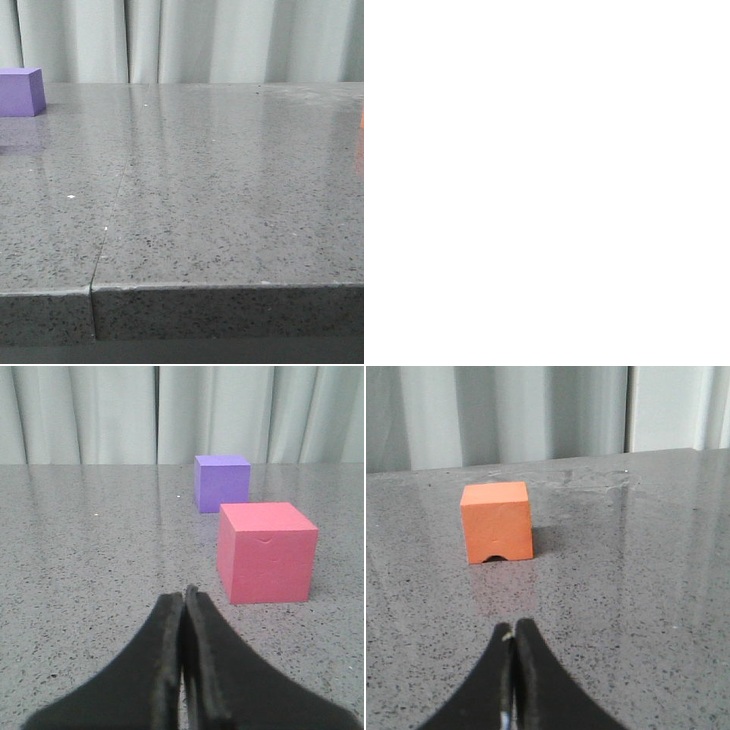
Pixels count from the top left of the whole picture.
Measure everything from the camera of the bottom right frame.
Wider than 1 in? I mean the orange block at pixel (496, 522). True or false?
True
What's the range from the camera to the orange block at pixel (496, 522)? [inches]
Roughly 13.8 in
